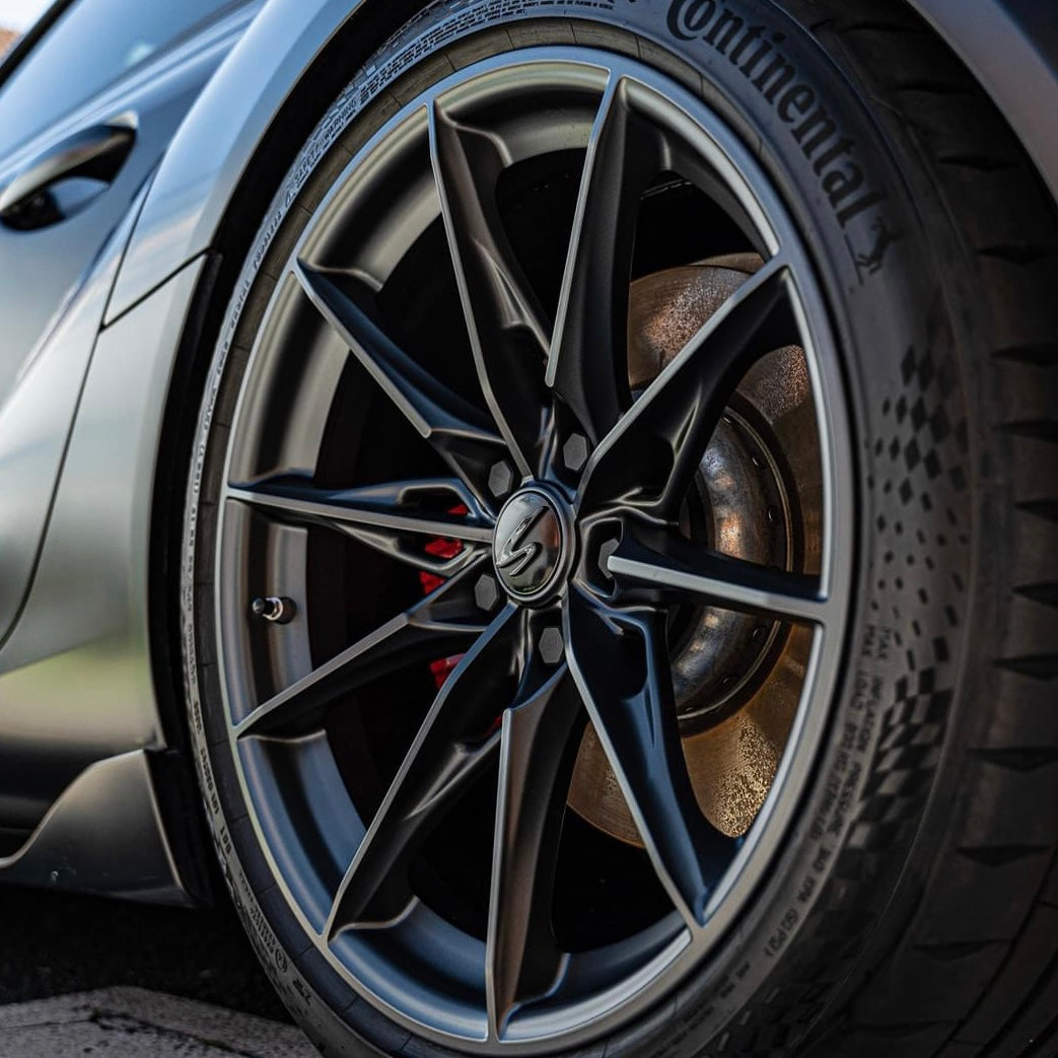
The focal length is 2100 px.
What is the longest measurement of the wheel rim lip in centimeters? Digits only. 44.6
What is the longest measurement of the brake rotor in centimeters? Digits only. 34.0
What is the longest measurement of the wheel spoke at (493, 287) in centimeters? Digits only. 20.8
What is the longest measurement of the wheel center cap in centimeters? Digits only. 6.1
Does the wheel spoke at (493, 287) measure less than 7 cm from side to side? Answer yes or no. yes
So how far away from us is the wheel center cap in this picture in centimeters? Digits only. 111.3
